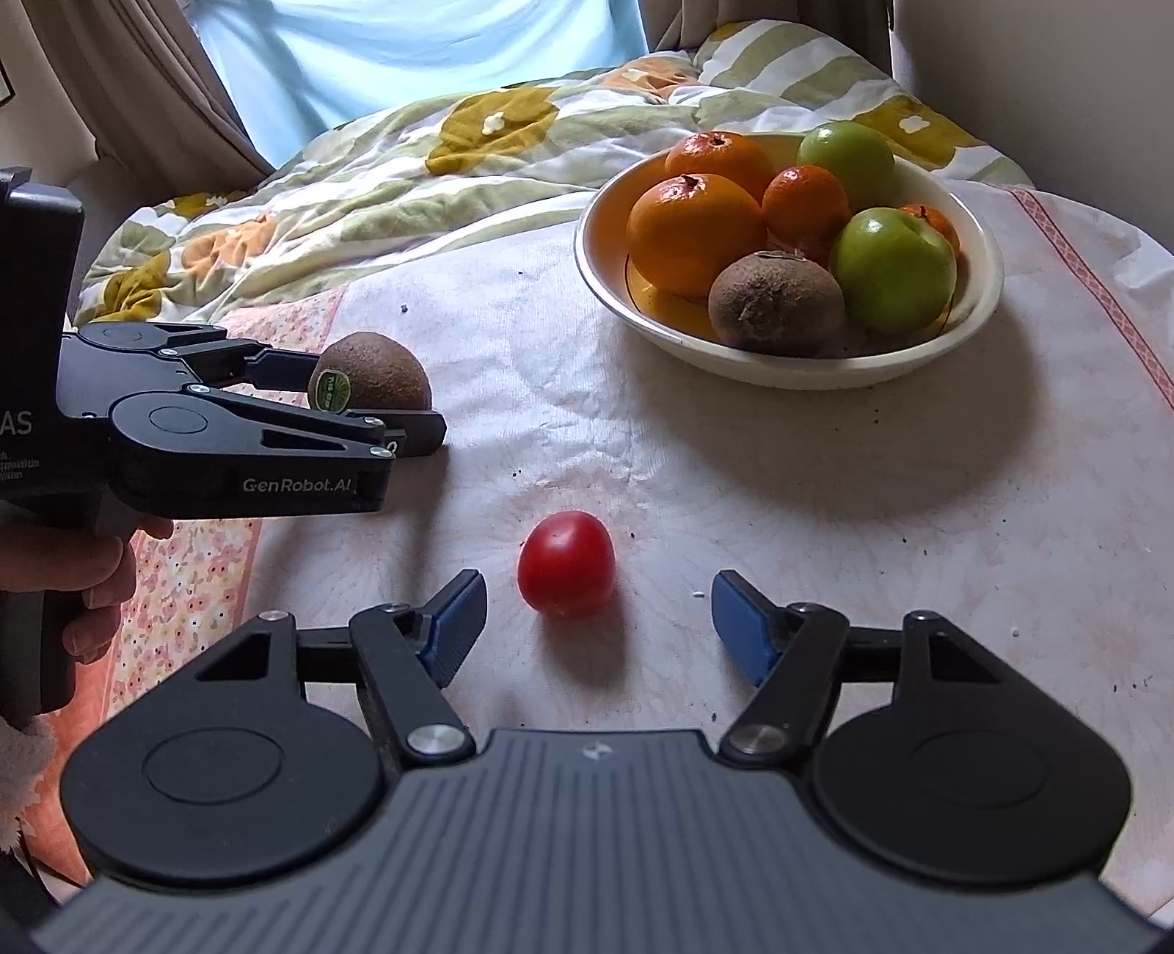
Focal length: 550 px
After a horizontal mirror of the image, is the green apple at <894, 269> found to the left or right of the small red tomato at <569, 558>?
left
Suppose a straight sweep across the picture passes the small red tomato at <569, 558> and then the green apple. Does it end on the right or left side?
right
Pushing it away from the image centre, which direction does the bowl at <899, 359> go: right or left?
right
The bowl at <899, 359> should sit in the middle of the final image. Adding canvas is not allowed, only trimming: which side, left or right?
left
